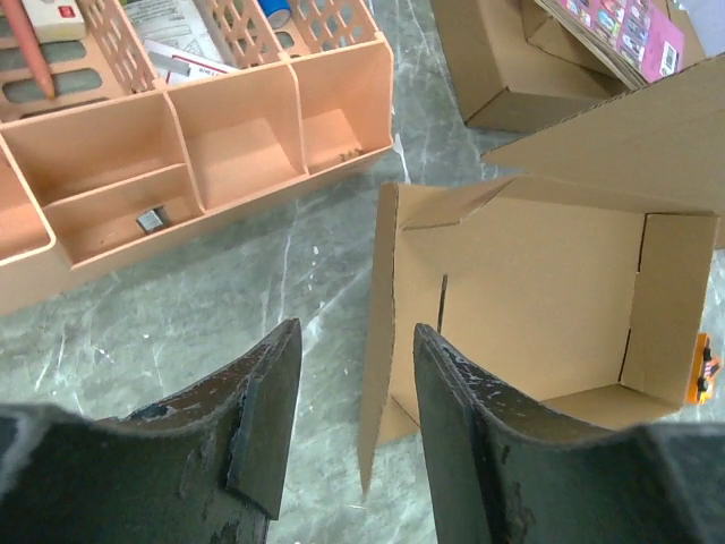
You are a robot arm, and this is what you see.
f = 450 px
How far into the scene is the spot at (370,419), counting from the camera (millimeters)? 315
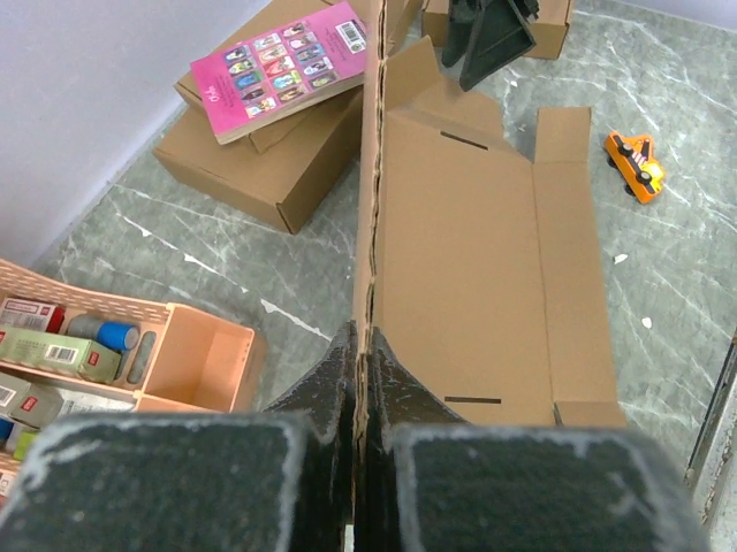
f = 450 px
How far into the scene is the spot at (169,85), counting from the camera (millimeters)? 621
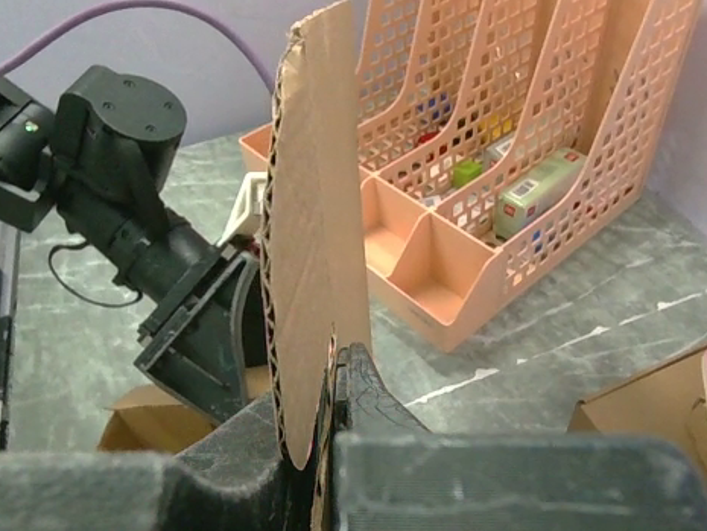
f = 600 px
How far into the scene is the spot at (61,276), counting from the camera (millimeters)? 679
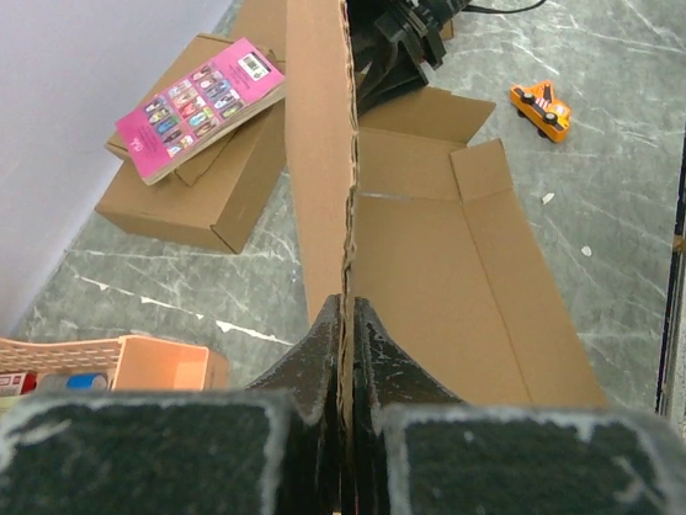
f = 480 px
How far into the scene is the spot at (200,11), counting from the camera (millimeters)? 809
